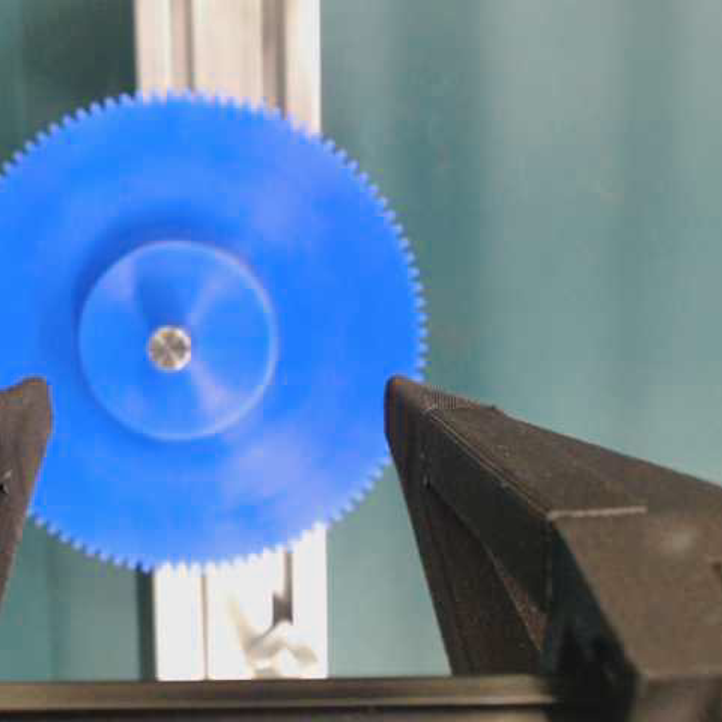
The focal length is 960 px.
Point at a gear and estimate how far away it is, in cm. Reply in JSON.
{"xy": [181, 259], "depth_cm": 28.4}
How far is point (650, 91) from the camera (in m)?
0.33
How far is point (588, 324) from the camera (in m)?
0.34
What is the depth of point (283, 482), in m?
0.30
